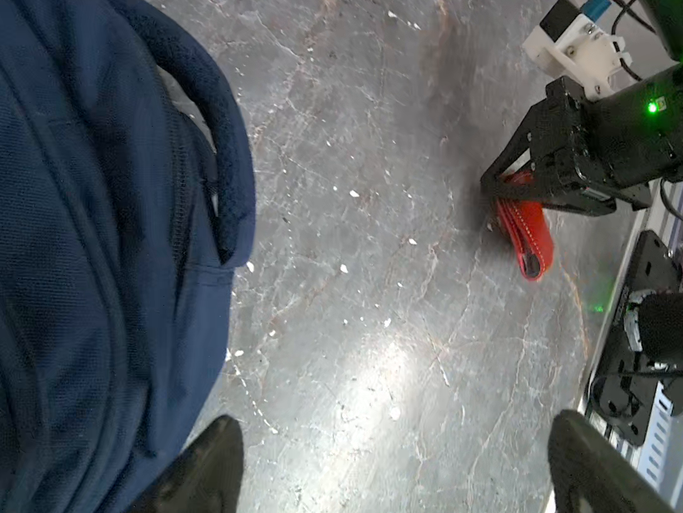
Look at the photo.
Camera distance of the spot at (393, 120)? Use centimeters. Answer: 32.6 cm
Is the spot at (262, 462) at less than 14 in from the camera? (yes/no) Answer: yes
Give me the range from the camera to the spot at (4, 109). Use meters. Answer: 0.156 m
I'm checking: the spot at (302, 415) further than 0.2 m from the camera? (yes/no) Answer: yes
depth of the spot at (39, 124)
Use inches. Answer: 6.4 in
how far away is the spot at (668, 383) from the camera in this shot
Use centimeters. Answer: 41.4 cm
